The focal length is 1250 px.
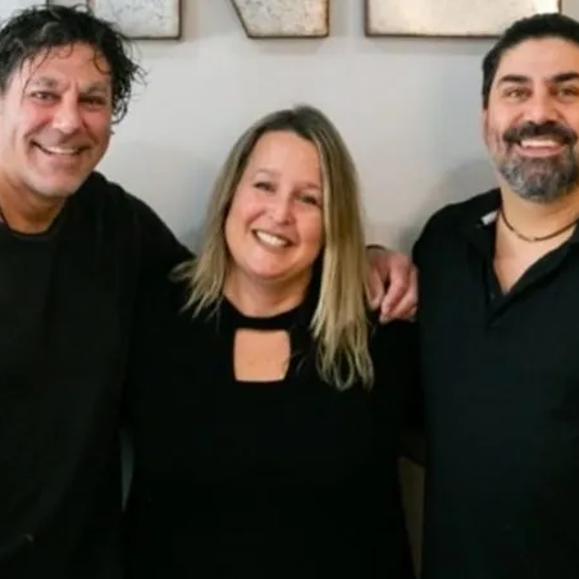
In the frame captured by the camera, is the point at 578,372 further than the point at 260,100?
No

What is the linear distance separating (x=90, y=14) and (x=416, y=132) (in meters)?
0.60

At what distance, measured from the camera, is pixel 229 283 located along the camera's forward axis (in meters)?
1.87

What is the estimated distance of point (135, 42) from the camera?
6.77 feet

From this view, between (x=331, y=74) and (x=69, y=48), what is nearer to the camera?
(x=69, y=48)

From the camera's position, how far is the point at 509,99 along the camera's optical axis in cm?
180

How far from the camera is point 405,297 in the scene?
74.6 inches

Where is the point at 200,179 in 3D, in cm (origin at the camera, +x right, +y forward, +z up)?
(-15, 212, 19)

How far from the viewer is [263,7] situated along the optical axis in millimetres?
2038

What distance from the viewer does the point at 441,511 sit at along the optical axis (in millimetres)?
1817

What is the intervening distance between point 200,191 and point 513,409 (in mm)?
682

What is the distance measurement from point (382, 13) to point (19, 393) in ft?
2.80

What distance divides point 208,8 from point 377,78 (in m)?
0.31

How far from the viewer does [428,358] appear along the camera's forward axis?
1843mm

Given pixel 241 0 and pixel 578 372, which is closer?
pixel 578 372

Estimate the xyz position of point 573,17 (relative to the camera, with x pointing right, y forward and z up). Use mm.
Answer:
(475, 2080, 456)

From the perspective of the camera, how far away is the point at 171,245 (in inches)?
77.9

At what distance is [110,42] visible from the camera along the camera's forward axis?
177 cm

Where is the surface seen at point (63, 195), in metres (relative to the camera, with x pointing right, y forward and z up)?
(-0.31, 1.73, 0.13)

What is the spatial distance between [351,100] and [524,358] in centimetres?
59

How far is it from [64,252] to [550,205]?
0.70 m
